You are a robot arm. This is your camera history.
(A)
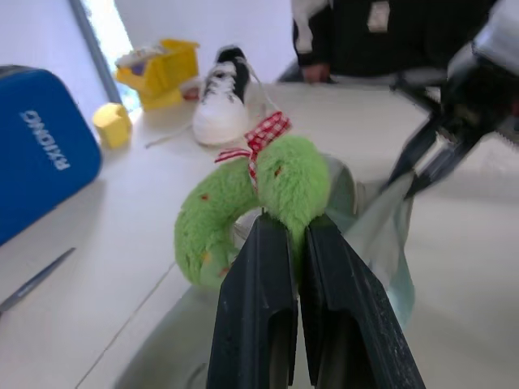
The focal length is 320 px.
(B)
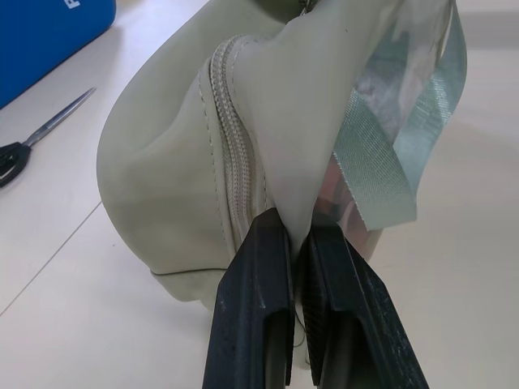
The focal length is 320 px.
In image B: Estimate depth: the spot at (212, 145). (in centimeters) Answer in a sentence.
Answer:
Measured from the camera, the spot at (212, 145) is 9.7 centimeters away.
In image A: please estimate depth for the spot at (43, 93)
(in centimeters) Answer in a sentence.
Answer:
From the lens, the spot at (43, 93) is about 43.2 centimeters away.
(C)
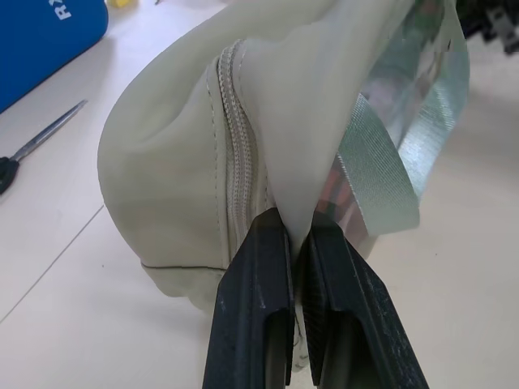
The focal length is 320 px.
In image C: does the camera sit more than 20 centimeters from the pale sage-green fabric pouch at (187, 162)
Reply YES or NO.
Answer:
NO
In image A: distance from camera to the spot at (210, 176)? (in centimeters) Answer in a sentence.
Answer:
The distance between the camera and the spot at (210, 176) comes out to 12.3 centimeters.
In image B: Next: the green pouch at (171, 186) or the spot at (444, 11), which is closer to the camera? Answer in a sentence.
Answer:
Between the spot at (444, 11) and the green pouch at (171, 186), the nearer to the camera turns out to be the green pouch at (171, 186).
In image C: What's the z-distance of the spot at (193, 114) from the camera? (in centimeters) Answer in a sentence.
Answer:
Along the camera's viewing axis, the spot at (193, 114) is 10.2 centimeters out.
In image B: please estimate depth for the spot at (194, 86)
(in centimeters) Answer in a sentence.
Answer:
From the lens, the spot at (194, 86) is about 9.9 centimeters away.
